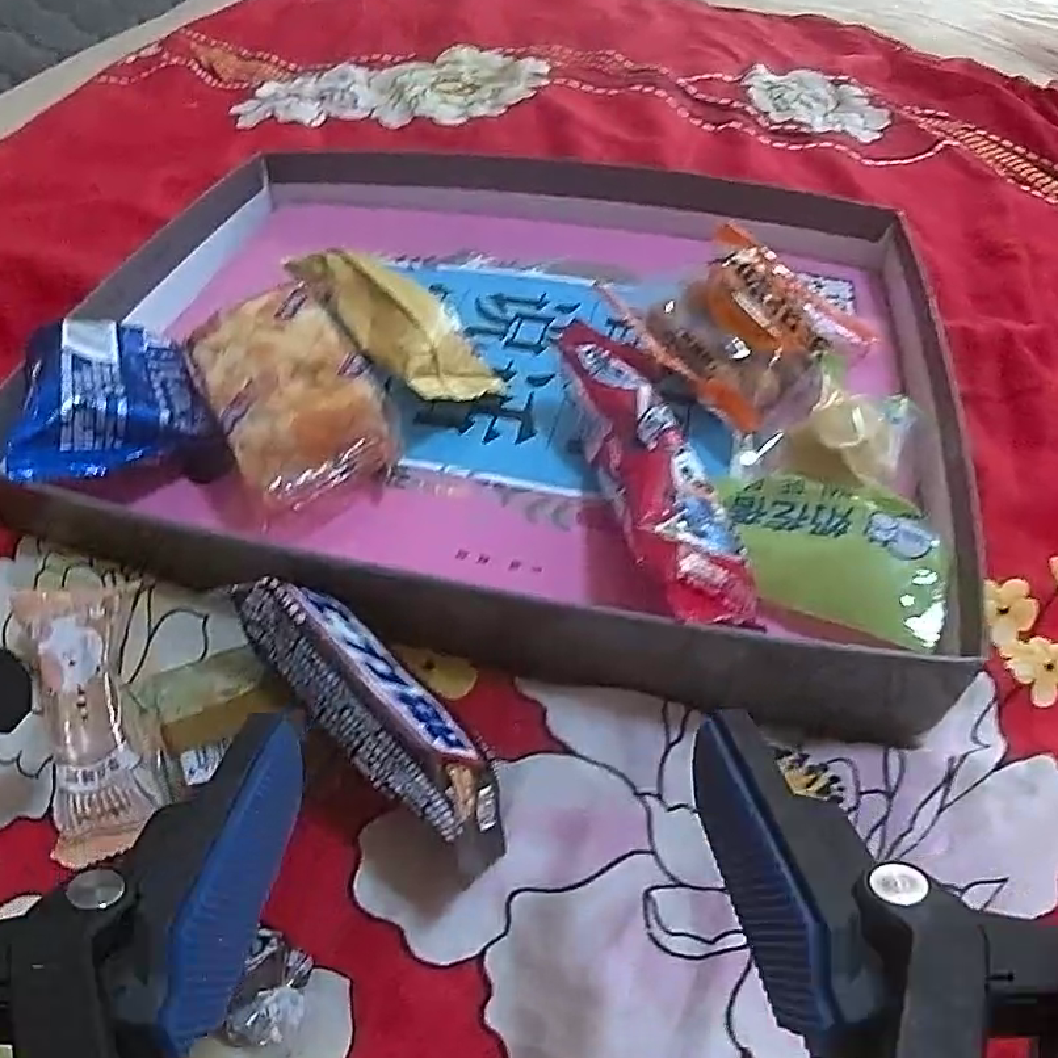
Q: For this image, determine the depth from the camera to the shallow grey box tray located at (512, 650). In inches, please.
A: 7.4 inches.
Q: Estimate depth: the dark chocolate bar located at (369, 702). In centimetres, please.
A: 15.7 centimetres.
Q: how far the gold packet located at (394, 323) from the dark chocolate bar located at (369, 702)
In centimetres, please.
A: 13.9 centimetres.
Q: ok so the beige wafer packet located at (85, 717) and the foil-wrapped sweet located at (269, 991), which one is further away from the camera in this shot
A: The beige wafer packet.
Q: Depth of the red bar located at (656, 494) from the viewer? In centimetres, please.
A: 19.7 centimetres.
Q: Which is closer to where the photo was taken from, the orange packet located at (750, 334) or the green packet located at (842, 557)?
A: The green packet.
